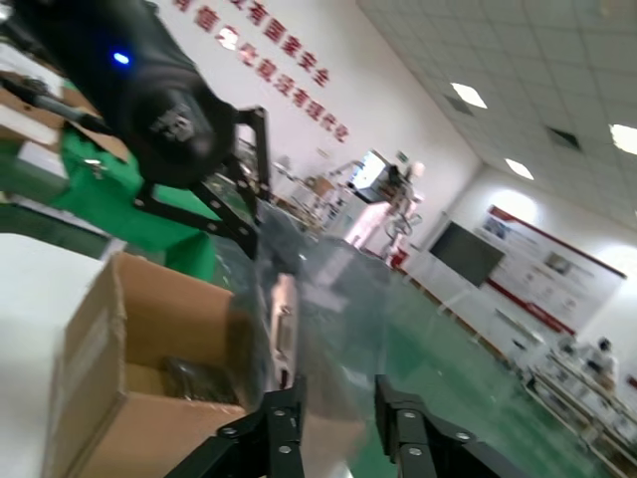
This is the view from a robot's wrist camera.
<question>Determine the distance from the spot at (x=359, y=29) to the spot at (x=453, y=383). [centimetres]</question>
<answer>553.4 centimetres</answer>
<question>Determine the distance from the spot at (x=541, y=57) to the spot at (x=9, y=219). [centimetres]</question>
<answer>514.7 centimetres</answer>
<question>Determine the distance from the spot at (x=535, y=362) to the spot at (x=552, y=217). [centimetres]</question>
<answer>270.2 centimetres</answer>
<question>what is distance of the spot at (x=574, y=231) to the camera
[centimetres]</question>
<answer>685.9 centimetres</answer>
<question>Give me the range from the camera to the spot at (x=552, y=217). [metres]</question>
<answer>7.148 metres</answer>
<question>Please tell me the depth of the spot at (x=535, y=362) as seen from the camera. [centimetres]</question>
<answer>621.0 centimetres</answer>
